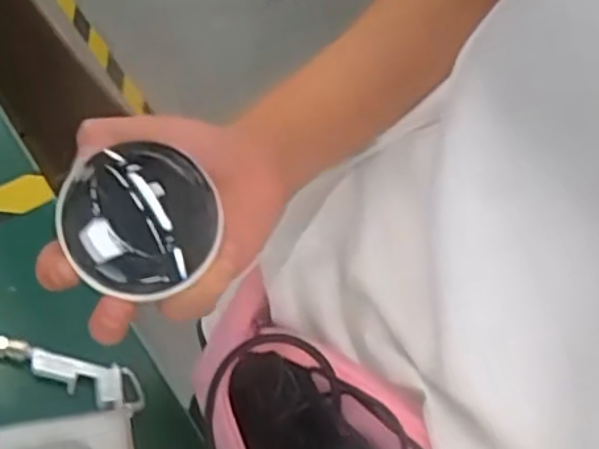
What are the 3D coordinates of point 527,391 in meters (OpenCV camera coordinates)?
(0.097, 0.074, 0.369)

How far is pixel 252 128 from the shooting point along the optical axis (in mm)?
426

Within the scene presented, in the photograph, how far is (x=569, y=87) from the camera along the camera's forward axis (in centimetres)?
33.3

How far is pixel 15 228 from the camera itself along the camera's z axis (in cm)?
77.4

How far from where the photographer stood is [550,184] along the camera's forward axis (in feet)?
1.146

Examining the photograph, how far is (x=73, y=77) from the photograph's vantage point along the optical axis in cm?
169.5

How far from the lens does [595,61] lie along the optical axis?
0.323 metres

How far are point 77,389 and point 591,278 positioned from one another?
0.517m

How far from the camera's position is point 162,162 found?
1.193ft

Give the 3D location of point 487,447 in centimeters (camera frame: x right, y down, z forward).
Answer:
(8.5, 10.5, 39.1)

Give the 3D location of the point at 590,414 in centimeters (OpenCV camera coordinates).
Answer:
(11.3, 7.7, 34.3)

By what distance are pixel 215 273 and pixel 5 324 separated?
427mm

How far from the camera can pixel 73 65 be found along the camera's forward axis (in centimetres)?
168.2

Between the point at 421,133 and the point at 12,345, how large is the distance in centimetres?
43.3

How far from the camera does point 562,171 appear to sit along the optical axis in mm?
345
